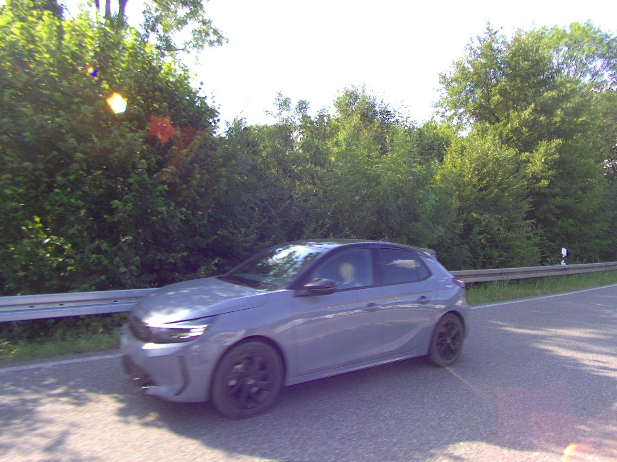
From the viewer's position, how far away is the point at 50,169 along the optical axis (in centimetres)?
559

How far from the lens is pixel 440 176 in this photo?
46.6 feet

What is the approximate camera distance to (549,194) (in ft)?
64.7

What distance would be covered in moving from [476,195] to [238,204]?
30.1 feet

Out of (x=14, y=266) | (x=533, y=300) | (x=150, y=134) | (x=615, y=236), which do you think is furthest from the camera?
(x=615, y=236)

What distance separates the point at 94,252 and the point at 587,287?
13098 millimetres

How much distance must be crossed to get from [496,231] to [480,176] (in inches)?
76.0

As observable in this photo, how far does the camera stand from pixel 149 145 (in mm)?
6438

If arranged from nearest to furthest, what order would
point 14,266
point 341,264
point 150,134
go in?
point 341,264, point 14,266, point 150,134

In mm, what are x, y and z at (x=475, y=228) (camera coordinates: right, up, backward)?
(5476, 72, -12677)

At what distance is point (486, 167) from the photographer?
13.3 meters

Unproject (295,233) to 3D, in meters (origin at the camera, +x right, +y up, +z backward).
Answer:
(-0.33, -0.07, -9.40)

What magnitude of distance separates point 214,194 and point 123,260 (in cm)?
227

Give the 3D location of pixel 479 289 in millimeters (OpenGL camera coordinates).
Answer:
(2172, -713, -4895)

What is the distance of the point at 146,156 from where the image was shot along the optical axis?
21.1ft

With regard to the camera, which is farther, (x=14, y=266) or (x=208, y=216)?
(x=208, y=216)

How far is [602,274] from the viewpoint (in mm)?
14543

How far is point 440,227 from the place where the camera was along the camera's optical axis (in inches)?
411

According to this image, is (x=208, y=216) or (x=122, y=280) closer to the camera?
(x=122, y=280)

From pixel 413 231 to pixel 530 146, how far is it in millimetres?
13547

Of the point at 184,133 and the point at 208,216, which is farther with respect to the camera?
the point at 208,216

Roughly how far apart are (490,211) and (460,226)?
126 cm

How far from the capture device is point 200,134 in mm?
7052
